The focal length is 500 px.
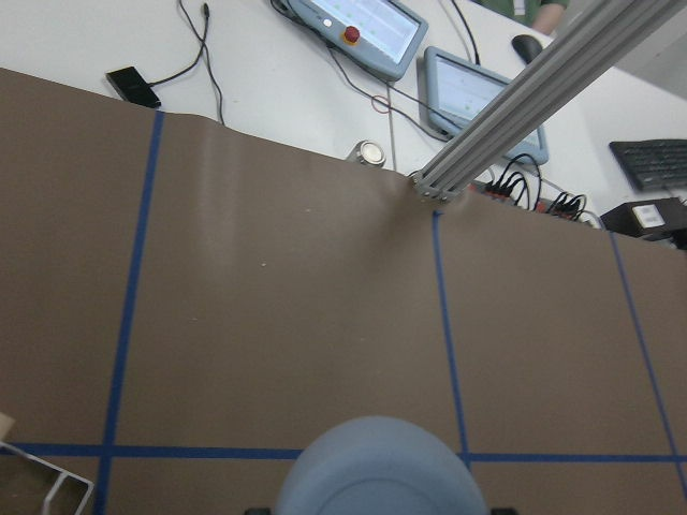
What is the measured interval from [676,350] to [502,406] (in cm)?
42.3

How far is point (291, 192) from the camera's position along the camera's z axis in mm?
654

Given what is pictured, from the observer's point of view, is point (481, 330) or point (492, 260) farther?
point (492, 260)

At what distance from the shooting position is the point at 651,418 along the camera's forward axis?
0.771 meters

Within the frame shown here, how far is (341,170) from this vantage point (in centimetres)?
70.5

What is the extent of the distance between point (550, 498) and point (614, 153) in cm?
93.1

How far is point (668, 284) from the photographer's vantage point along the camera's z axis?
3.063ft

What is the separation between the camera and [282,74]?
873mm

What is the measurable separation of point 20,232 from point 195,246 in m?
0.171

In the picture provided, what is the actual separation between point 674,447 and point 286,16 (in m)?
0.987

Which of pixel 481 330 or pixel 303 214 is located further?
pixel 481 330

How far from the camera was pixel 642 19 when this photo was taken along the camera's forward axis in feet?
1.504

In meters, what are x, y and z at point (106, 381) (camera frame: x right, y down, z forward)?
(-0.227, 0.117, 0.478)

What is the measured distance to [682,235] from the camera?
110.7 centimetres

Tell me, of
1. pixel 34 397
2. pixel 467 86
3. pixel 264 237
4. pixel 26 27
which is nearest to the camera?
pixel 34 397

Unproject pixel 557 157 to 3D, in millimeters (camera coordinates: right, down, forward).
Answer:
(488, -234, 1135)

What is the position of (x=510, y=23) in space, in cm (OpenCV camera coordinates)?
(43.4, -61.6, 129.4)

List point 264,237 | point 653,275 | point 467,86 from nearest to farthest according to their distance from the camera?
point 264,237 → point 653,275 → point 467,86

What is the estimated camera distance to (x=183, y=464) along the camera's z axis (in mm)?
478

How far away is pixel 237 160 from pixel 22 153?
0.234 meters

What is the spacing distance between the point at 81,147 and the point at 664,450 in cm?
91.1

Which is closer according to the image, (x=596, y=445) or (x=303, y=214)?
(x=303, y=214)

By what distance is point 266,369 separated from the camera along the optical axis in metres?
0.548
